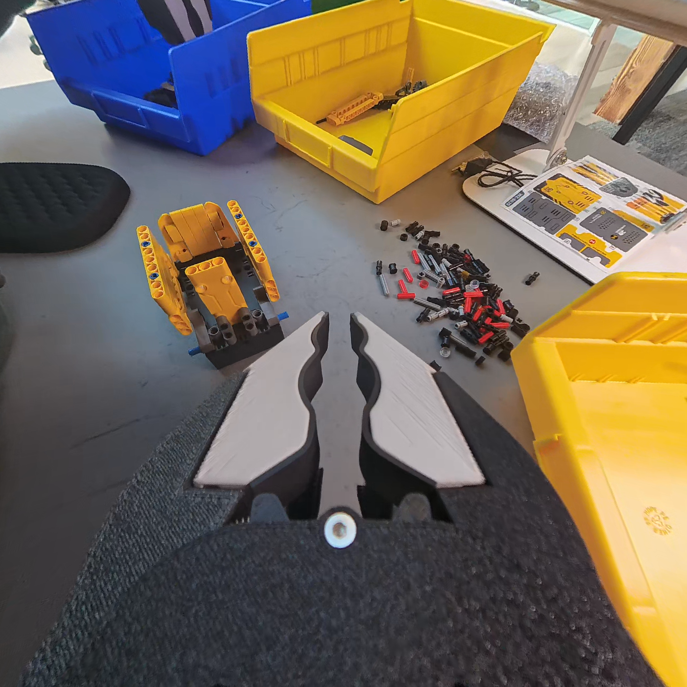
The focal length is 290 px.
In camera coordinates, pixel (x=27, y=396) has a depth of 8.4 in.
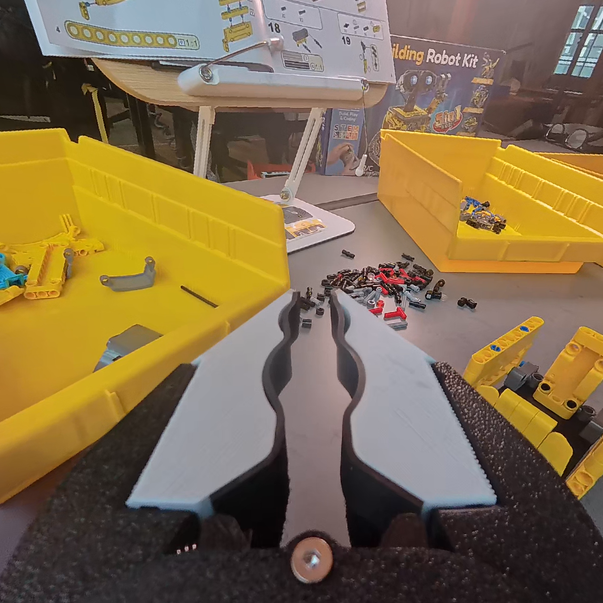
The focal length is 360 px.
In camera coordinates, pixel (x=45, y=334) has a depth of 10.9 in.
